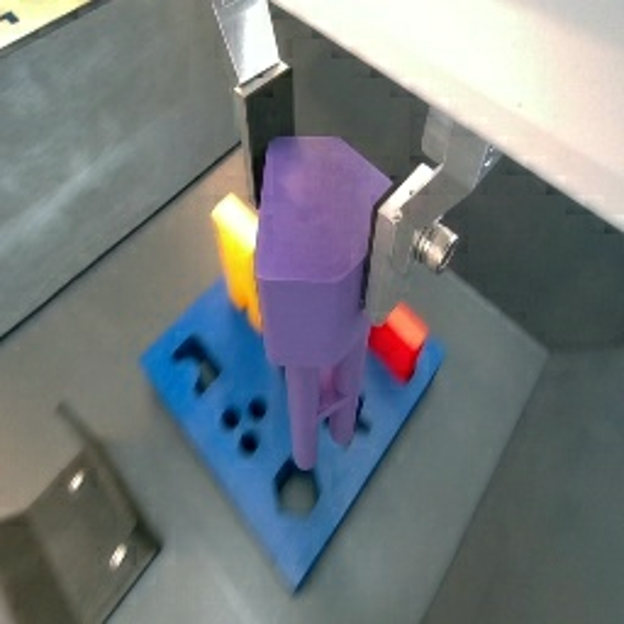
Can you tell me which is farther away, the point at (530, 583) or the point at (578, 84)?
=> the point at (530, 583)
Is the point at (169, 364) nearer to the point the photo was taken from than the point at (166, 127)?
=> yes
Tell which is farther away: the point at (598, 376) or the point at (147, 52).
=> the point at (147, 52)
